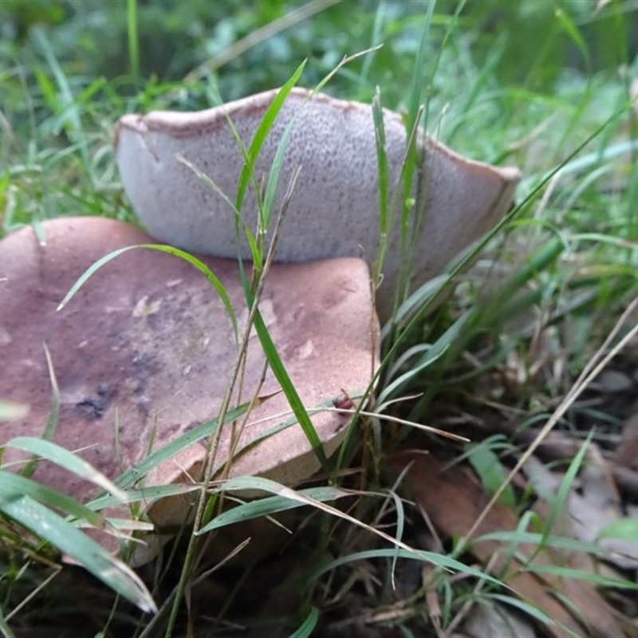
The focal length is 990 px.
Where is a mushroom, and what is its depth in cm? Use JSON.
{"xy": [317, 191], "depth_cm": 31.1}
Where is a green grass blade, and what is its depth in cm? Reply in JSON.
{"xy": [160, 249], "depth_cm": 26.5}
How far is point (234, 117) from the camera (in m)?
0.29
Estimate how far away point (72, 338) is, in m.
0.31
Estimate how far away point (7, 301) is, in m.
0.31
